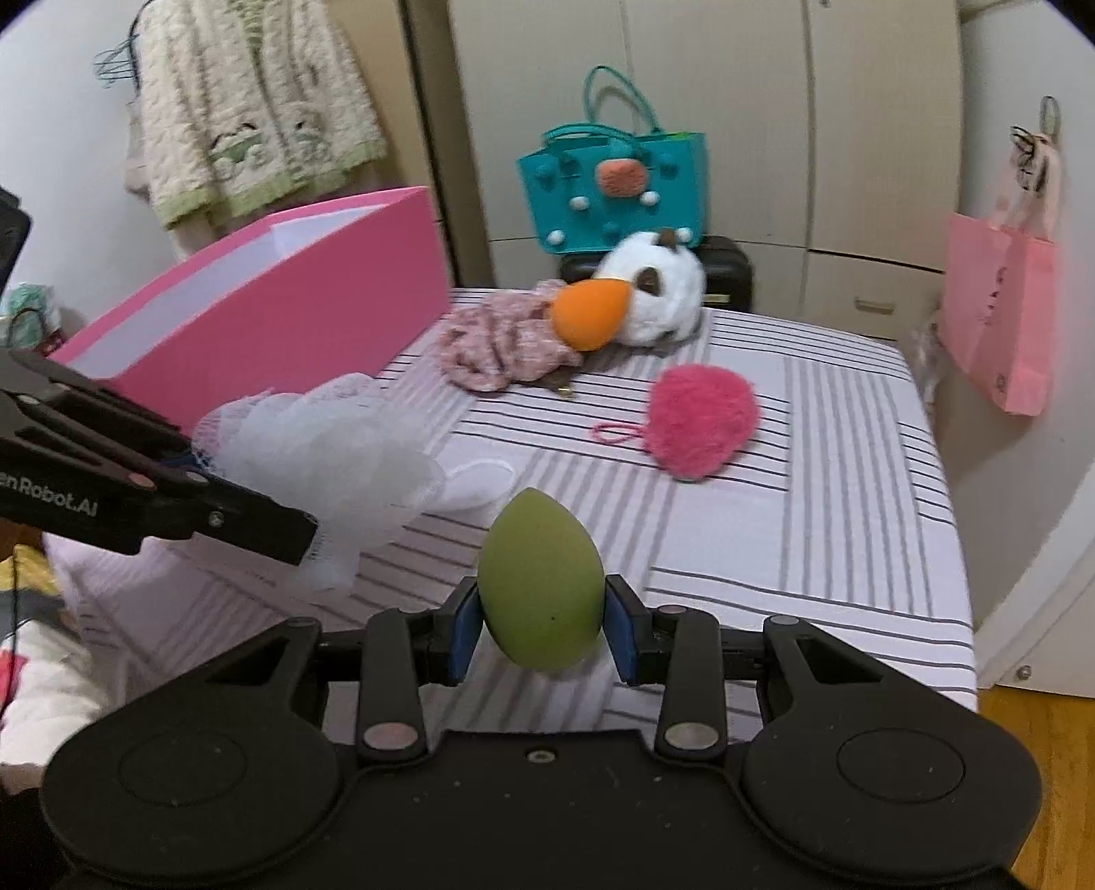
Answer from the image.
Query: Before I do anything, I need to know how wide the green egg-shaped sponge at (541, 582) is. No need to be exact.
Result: ~3 cm
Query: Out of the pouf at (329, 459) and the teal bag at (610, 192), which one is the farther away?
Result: the teal bag
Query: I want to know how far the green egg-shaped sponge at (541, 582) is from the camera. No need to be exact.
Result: ~13 cm
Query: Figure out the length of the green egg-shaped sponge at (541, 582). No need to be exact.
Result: ~5 cm
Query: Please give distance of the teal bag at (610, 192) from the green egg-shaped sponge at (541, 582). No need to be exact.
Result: ~80 cm
